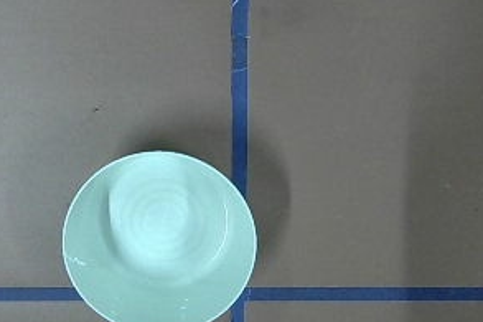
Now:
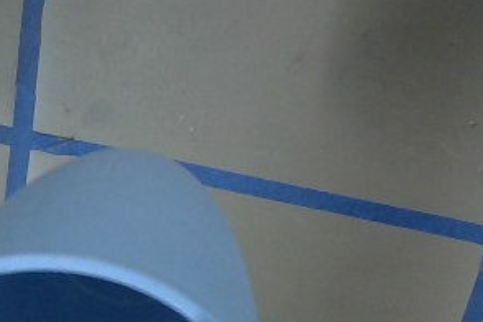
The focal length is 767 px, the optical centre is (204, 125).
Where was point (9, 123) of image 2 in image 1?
out of view
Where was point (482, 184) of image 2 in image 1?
out of view
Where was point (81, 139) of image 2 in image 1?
out of view
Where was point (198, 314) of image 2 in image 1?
moved
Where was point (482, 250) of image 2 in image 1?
out of view
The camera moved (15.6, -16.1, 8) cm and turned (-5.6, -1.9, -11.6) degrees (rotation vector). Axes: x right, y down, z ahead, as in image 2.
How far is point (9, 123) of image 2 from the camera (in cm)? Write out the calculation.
Same point in image 1: out of view, so can't triangulate
Depth: about 37.4 cm
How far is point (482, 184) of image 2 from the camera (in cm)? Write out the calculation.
Same point in image 1: out of view, so can't triangulate
Depth: about 36.0 cm
